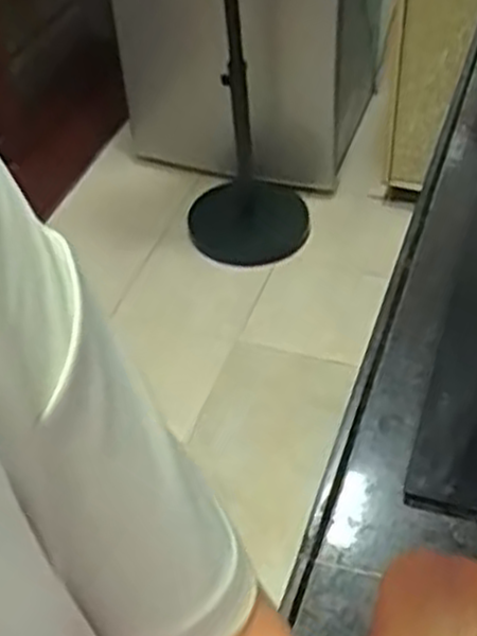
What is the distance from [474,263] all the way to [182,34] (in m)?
0.936

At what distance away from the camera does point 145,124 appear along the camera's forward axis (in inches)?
78.66

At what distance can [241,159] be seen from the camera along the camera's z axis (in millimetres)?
1905

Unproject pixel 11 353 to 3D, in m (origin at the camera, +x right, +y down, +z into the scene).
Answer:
(-0.062, 0.010, 0.242)

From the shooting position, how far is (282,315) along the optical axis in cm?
177.5

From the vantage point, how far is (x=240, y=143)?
73.69 inches

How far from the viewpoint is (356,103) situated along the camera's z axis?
214.3 cm

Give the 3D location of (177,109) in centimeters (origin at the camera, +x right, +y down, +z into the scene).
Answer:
(-12.6, -44.9, 190.2)

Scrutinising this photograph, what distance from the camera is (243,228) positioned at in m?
1.919

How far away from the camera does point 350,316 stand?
5.443ft

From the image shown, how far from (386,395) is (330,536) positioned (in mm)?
134

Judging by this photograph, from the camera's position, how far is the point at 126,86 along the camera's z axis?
2.027 meters

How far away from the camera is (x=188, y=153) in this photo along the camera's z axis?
6.445ft

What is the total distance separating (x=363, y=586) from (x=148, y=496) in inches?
13.22

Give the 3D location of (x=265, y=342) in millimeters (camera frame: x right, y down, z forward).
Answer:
(57, 52, 1723)

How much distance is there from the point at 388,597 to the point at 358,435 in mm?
152
